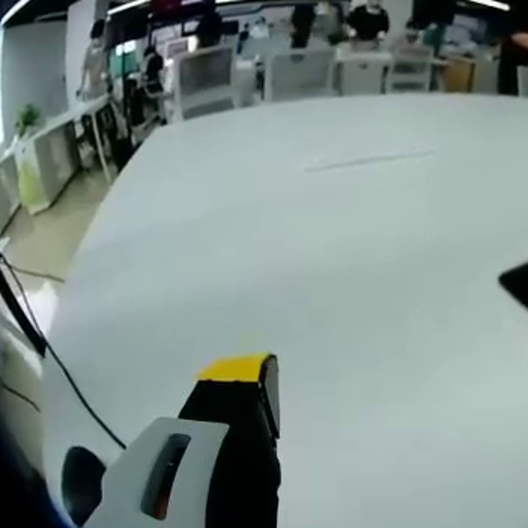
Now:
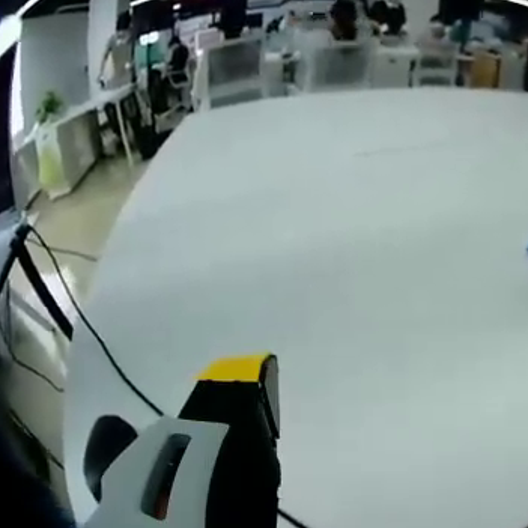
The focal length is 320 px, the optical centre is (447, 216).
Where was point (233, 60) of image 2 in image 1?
[203, 70]
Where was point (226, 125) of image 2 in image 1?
[197, 137]
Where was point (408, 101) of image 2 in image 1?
[382, 108]
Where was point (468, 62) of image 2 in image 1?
[442, 66]
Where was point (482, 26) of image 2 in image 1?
[457, 30]
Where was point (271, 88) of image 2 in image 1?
[243, 97]
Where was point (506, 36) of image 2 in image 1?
[481, 40]
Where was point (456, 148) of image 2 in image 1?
[421, 156]
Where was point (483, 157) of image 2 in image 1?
[450, 165]
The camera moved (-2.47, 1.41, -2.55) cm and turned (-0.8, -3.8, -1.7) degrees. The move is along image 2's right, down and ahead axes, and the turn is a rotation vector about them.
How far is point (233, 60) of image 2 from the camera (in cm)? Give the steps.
Match in image 1: (203, 70)
Lens distortion: too large to triangulate
Estimated depth ≈ 159.7 cm
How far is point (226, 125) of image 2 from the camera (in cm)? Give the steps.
Match in image 1: (197, 137)
Lens distortion: too large to triangulate
Estimated depth ≈ 71.3 cm
